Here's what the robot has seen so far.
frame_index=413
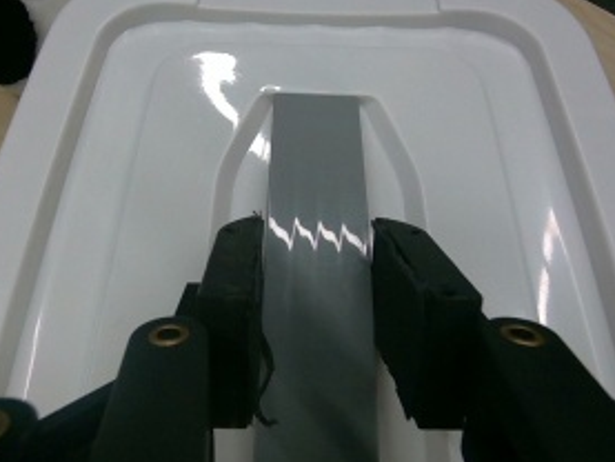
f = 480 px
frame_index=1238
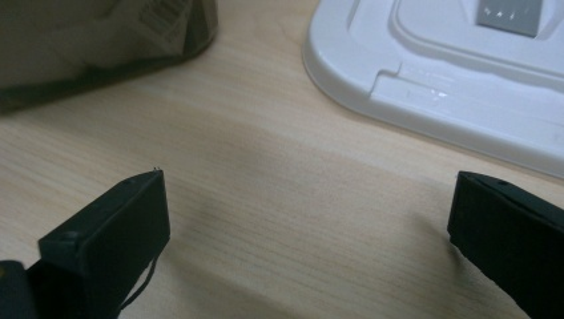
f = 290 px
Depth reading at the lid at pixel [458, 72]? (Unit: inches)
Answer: 5.0
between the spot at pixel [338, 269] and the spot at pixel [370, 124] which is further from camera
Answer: spot at pixel [370, 124]
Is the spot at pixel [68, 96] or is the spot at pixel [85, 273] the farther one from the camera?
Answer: spot at pixel [68, 96]
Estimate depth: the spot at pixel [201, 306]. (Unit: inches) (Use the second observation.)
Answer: 3.6
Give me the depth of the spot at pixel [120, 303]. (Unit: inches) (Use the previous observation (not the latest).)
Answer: 6.0
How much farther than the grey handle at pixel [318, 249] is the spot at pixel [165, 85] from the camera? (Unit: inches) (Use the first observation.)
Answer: 2.4
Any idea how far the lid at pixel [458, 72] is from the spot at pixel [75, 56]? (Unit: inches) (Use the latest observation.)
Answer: 6.5
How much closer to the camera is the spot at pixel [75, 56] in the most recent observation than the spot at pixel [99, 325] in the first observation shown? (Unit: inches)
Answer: 1.0
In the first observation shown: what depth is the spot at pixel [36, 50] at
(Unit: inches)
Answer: 9.5
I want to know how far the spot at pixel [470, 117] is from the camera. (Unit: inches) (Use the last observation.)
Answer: 4.4
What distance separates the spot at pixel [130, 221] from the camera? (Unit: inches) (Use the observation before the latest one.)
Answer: 6.5
